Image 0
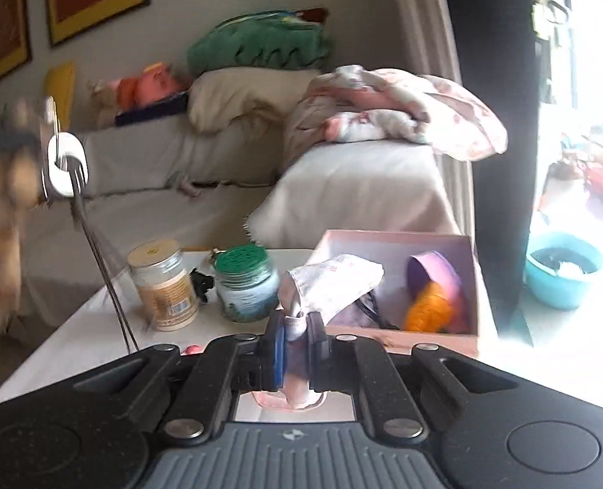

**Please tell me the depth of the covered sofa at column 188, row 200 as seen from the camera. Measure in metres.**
about 1.124 metres

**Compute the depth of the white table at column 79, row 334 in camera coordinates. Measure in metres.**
about 0.457 metres

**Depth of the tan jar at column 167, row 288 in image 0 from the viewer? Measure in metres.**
about 0.426 metres

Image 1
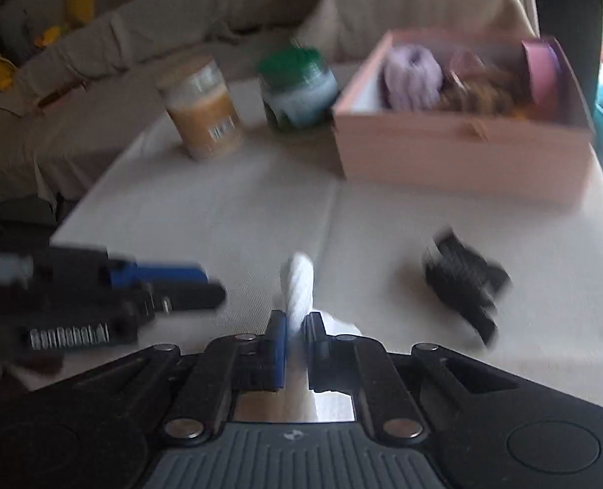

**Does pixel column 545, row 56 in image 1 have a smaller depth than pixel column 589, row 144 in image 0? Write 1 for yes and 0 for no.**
1

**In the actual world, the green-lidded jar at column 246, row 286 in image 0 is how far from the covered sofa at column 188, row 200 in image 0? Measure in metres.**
about 0.791 metres

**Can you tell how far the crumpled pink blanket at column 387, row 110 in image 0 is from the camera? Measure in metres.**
about 0.644 metres

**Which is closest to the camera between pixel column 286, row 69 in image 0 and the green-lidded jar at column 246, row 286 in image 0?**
the green-lidded jar at column 246, row 286 in image 0

